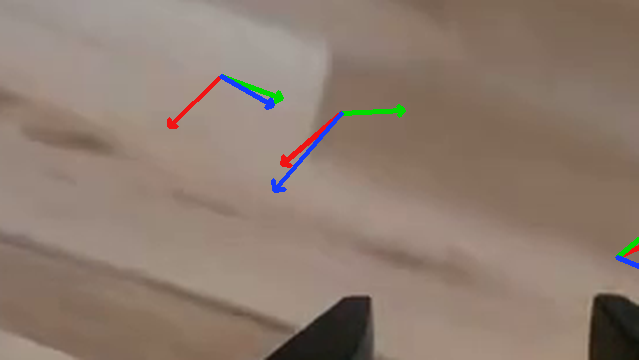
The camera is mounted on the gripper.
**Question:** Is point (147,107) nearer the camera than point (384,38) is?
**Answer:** No.

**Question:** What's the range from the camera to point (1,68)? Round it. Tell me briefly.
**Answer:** It's roughly 9 inches from the lens.

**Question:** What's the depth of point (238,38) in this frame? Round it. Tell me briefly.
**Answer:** 8 inches or so.

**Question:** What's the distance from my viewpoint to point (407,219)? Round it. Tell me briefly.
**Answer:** It's about 8 inches away.

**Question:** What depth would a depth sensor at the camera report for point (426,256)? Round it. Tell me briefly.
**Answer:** About 8 inches.

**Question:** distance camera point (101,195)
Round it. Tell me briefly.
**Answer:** The camera is 10 inches from point (101,195).

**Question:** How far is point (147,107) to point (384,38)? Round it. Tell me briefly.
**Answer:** I get 3 inches.

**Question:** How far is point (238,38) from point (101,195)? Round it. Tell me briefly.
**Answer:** I'd say 3 inches.

